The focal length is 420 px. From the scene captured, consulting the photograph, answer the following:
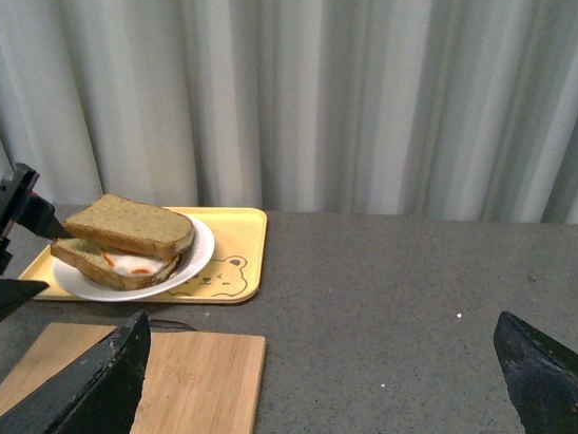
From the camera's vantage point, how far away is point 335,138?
68.8cm

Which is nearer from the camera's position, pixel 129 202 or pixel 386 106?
pixel 129 202

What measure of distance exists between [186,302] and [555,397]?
0.469 m

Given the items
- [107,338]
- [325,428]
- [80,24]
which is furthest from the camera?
[80,24]

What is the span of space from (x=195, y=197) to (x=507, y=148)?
0.523 m

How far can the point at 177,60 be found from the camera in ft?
2.027

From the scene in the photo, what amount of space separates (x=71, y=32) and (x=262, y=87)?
0.286 m

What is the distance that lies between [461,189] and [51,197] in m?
0.699

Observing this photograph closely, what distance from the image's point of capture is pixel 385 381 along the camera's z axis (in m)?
0.409

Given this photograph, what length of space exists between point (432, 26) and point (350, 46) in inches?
4.55

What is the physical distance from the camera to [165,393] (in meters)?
0.371

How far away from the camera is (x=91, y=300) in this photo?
47.3 centimetres

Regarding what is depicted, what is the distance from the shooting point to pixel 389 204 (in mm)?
718

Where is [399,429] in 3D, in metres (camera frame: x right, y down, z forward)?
(0.097, 0.186, 0.364)

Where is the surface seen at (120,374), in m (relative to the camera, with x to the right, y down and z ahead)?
(-0.034, 0.031, 0.082)

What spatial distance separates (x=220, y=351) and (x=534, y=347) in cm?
37.1

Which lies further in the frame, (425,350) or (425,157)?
(425,157)

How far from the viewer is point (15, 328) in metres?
0.467

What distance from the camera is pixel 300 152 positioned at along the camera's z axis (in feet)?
2.254

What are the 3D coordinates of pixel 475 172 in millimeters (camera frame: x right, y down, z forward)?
(298, -71, 679)

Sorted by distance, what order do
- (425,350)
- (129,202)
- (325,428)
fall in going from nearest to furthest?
(325,428)
(425,350)
(129,202)

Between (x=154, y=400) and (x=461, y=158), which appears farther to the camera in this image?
(x=461, y=158)

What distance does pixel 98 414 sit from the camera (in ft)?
0.245
